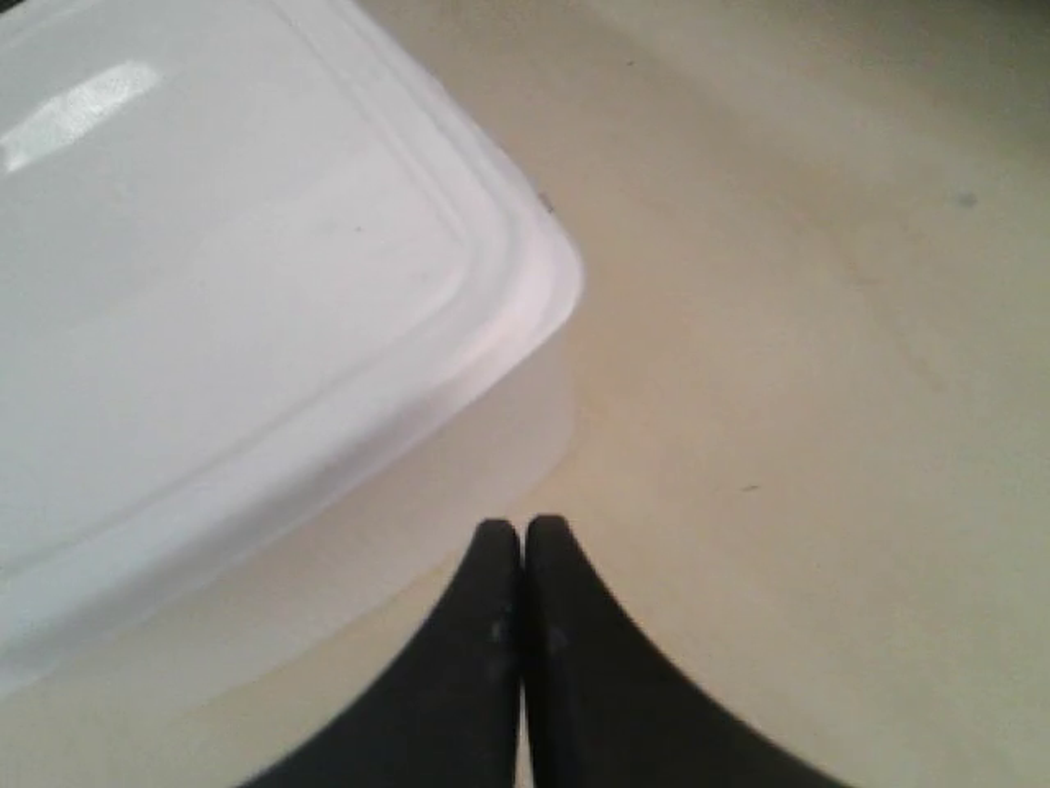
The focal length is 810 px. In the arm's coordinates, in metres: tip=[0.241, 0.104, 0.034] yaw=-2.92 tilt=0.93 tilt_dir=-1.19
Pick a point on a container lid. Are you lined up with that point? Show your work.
Container lid: pixel (274, 261)
Spot straight below the gripper: (561, 643)
Offset right in the image ≈ -0.082 m
Offset up in the image ≈ 0.111 m
Image right, in the arm's axes = (cos(yaw), sin(yaw)) = (cos(-2.92), sin(-2.92)) = (-0.976, -0.220)
Image up, in the arm's axes = (-sin(yaw), cos(yaw)) = (0.220, -0.976)
Move = offset right × image right + offset up × image up = -0.082 × (-0.976, -0.220) + 0.111 × (0.220, -0.976) = (0.104, -0.090) m
Goal = tip + move = (0.241, 0.104) + (0.104, -0.090) = (0.345, 0.014) m
Length of the move = √(0.104² + (-0.090)²) = 0.138 m
Lined up (within 0.02 m)? 0.138 ≥ 0.02, so no
